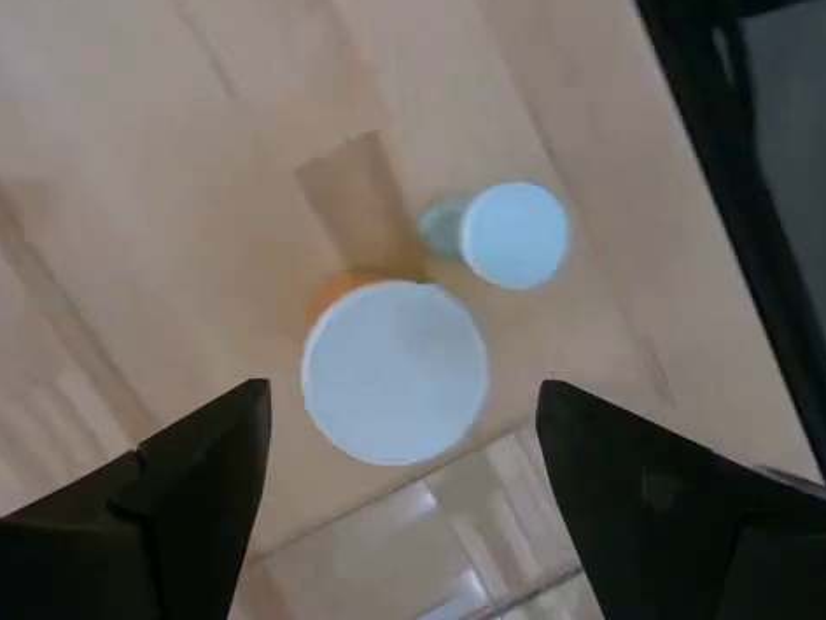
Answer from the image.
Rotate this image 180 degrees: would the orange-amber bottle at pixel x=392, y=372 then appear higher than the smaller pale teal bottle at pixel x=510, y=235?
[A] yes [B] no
A
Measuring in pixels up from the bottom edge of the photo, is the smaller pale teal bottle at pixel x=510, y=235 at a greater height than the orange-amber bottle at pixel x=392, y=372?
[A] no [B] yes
B
